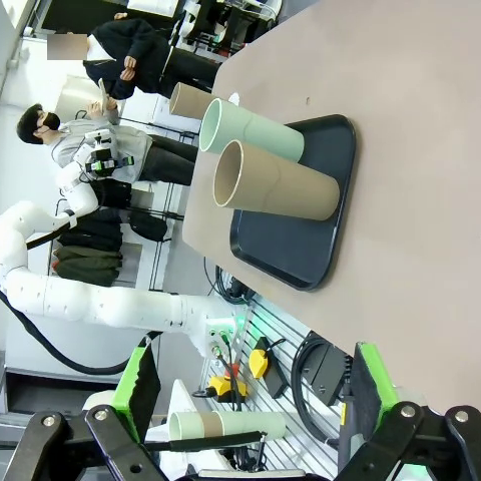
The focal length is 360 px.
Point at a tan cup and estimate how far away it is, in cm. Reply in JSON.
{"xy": [256, 180], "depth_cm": 42.2}
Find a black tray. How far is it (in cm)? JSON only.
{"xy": [291, 248], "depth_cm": 58.5}
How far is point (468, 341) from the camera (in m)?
0.291
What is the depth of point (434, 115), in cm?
35.4
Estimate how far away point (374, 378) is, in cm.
10.7
